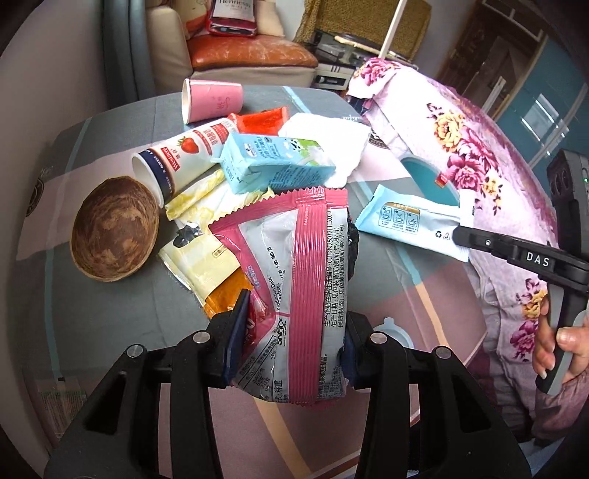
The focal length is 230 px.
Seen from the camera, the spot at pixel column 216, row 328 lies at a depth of 86 millimeters.
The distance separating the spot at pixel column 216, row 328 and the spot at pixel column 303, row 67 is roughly 1216 millimeters.
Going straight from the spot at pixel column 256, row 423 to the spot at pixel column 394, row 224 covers 232 millimeters.
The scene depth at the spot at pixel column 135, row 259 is 178 millimeters.
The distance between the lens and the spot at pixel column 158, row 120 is 286 millimeters.
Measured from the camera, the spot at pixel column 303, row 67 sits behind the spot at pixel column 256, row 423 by 754 millimeters.
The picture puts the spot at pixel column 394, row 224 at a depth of 220 millimeters.
